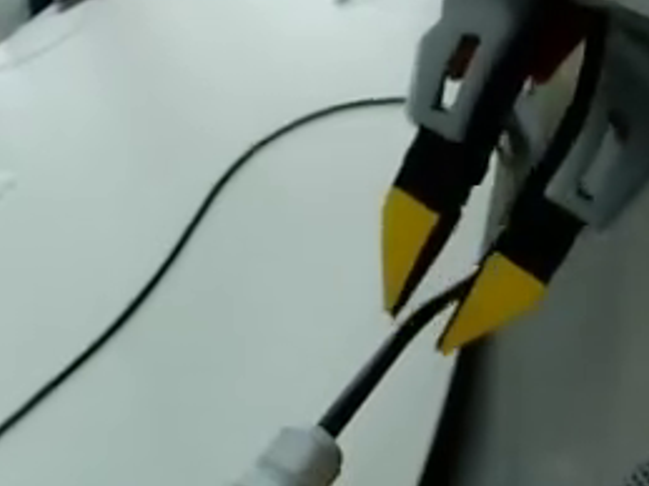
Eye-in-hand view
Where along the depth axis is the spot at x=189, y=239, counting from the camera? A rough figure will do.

Approximately 458mm

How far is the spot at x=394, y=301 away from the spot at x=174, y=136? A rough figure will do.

Approximately 462mm

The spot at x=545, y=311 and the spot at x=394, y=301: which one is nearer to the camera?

The spot at x=394, y=301

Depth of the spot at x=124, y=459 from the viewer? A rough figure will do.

Approximately 321mm

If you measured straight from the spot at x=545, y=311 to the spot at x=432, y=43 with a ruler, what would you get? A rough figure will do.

Approximately 248mm

